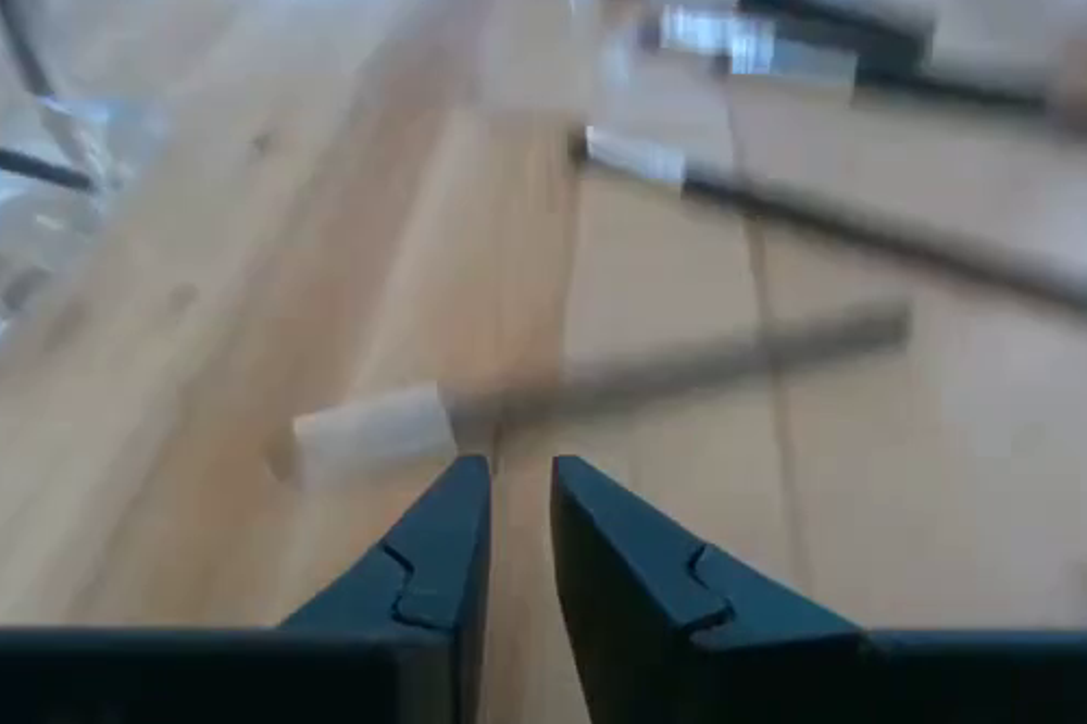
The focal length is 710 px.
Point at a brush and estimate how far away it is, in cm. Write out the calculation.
Position in the image: (427, 422)
Edges: (271, 455), (909, 320)
Apparent size = √((909 - 271)² + (455 - 320)²) = 652 px
Physical size ≈ 14.1 cm
Depth = focal length × physical size / apparent size = 710 × 14.1 / 652 = 15.4 cm
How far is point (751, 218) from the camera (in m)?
0.18
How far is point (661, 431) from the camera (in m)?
0.14
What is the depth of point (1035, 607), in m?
0.11
